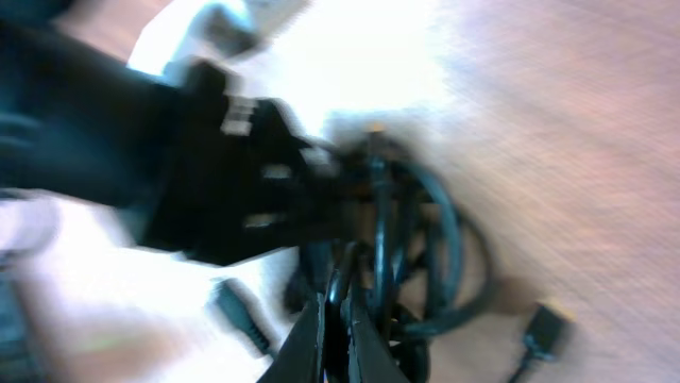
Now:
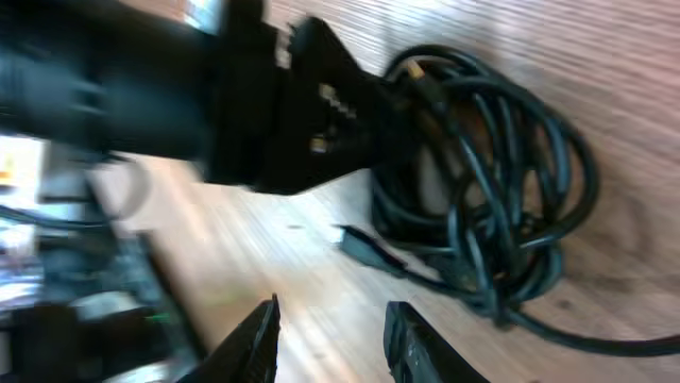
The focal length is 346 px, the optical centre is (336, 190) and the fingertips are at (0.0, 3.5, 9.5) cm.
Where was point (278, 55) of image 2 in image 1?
[229, 126]
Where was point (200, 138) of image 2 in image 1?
[139, 192]
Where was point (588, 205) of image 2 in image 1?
[474, 307]
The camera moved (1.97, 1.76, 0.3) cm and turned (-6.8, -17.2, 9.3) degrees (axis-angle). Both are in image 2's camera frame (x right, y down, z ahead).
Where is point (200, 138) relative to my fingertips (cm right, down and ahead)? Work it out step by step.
Same point in image 1: (139, 192)
Lens distortion: small
Without the rotation = (139, 192) rotated by (6.8, 17.2, -9.3) degrees = (258, 173)
Parallax in x = 258 − 200 = 58 px
Pixels from centre = 258 − 336 = -78 px
Depth = (focal length × move right − pixels from centre × move ahead) / parallax = (346 × 1.97 − (-78) × 0.3) / 58 = (681.62 − (-23.4)) / 58 = 705.02 / 58 = 12.2 cm
Right of the camera = (x − centre x) × depth / focal length = (200 − 336) × 12.2 / 346 = -4.8 cm
Down from the camera = (y − centre y) × depth / focal length = (138 − 190) × 12.2 / 346 = -1.8 cm
Offset = (right, down, depth) − fingertips = (-4.8, -1.8, 12.2) − (0.0, 3.5, 9.5) = (-4.8, -5.3, 2.7) cm
If I closed now, would that point be between the fingertips? no
